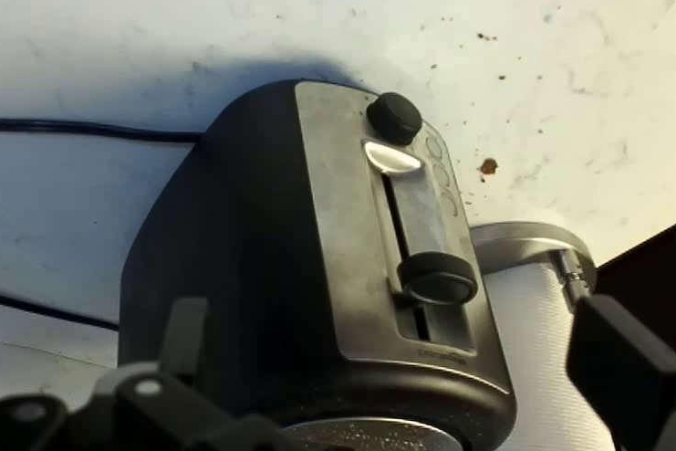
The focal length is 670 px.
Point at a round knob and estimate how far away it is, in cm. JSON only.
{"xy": [393, 119], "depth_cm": 33.4}
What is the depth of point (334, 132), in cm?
32.7
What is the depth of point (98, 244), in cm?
47.0
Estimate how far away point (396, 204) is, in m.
0.330
